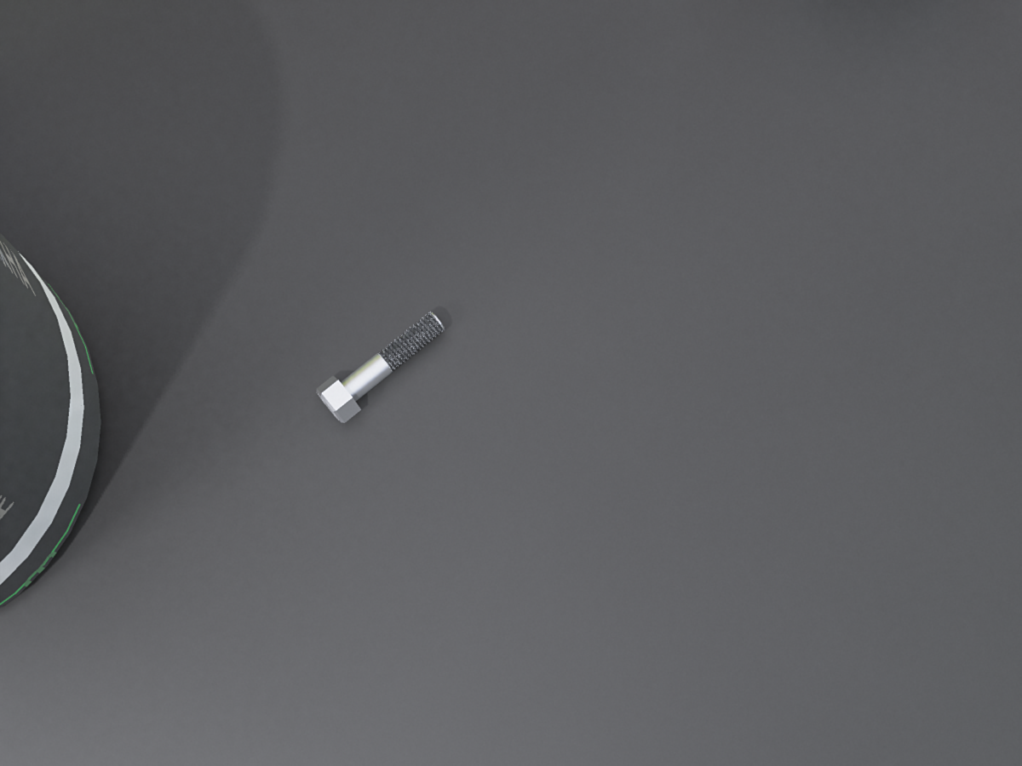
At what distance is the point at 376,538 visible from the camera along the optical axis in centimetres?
37.9

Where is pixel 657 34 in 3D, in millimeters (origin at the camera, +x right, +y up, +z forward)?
(30, 73, 400)

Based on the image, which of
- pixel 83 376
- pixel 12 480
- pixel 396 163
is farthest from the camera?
pixel 396 163

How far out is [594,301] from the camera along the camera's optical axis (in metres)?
0.388

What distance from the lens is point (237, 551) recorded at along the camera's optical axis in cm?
37.8

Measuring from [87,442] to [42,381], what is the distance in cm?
3.8

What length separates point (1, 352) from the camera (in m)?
0.304

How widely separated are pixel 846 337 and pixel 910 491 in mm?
33

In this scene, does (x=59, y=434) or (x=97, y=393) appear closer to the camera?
(x=59, y=434)

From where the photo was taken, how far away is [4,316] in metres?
0.308

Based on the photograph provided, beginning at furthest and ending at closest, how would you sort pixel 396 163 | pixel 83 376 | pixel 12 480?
pixel 396 163, pixel 83 376, pixel 12 480

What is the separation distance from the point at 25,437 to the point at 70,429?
28mm

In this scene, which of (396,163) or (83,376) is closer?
(83,376)

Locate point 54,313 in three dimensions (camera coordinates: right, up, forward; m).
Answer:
(-0.084, 0.013, 0.353)

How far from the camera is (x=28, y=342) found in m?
0.322

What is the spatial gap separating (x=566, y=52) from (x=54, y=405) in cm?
13.2

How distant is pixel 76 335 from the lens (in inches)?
14.59

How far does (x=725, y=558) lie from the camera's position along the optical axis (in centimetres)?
37.8

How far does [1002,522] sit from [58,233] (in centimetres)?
19.9

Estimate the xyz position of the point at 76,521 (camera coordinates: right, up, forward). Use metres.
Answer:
(-0.086, -0.027, 0.379)

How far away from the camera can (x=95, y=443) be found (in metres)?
0.374

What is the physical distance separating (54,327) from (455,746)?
110mm
